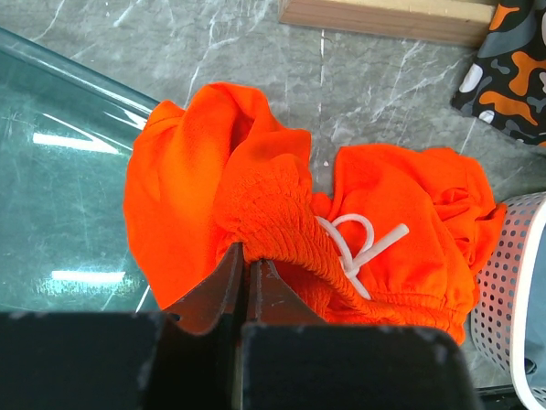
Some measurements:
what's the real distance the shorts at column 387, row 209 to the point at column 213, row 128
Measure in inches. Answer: ~6.6 inches
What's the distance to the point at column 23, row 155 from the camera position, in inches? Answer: ~11.8 inches
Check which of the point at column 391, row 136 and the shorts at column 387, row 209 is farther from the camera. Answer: the point at column 391, row 136
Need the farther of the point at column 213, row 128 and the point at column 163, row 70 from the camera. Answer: the point at column 163, row 70
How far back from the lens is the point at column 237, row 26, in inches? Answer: ~13.2 inches
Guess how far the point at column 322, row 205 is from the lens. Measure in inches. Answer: ~13.5 inches
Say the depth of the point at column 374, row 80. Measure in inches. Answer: ~14.6 inches
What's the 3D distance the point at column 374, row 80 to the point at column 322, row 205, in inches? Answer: ~5.7 inches
